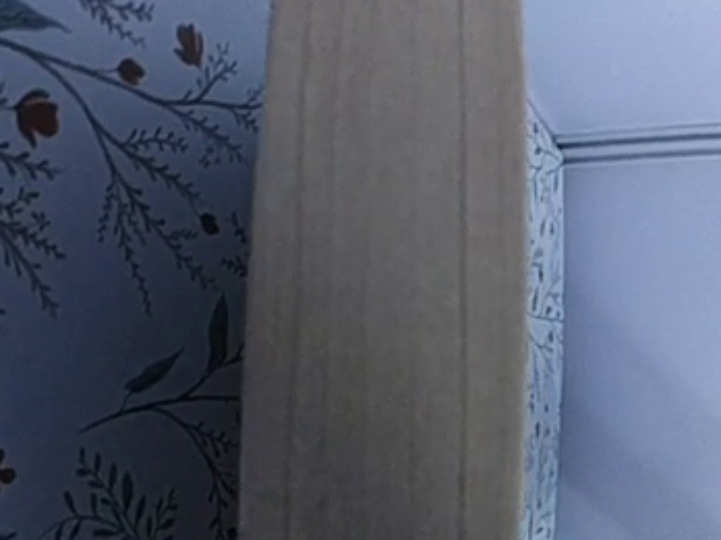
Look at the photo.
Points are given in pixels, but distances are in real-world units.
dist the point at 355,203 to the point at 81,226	15 cm.
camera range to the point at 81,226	19 cm.
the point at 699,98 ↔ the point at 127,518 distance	70 cm.
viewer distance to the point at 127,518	20 cm.
